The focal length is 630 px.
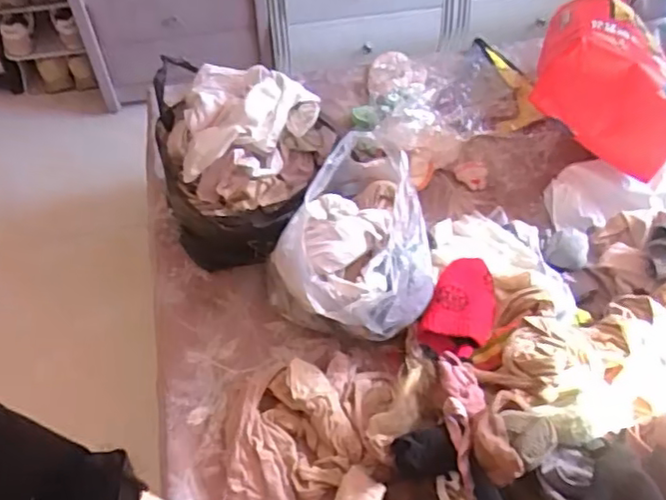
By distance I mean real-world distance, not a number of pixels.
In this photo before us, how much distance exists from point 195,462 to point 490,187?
633 millimetres

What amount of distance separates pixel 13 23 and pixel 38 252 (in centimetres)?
62.9

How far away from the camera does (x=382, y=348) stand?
2.908ft

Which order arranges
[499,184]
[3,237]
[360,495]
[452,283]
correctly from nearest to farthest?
[360,495] < [452,283] < [499,184] < [3,237]

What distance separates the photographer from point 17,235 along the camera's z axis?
1.480m

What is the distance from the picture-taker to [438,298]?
822mm

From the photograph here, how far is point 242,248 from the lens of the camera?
3.136 ft

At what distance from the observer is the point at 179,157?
95.4 cm

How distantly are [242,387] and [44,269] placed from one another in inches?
33.07

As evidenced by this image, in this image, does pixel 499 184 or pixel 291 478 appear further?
pixel 499 184

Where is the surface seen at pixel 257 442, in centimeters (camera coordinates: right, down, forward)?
(-9.3, 23.5, 77.4)

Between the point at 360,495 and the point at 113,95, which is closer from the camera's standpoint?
the point at 360,495

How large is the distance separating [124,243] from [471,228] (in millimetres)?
821

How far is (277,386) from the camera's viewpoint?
0.814m

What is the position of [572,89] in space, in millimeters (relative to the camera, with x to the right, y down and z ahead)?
(347, -232, 915)

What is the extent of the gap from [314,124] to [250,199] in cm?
13.9

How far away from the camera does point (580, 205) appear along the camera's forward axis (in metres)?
0.985

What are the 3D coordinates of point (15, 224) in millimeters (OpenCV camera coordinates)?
(-748, -60, 1488)

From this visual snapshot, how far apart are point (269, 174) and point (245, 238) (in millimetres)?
99

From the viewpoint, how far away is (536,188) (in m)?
1.060

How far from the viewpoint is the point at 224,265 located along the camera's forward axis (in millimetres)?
996

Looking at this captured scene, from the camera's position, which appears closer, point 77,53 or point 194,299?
point 194,299

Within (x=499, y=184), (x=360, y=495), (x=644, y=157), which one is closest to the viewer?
(x=360, y=495)
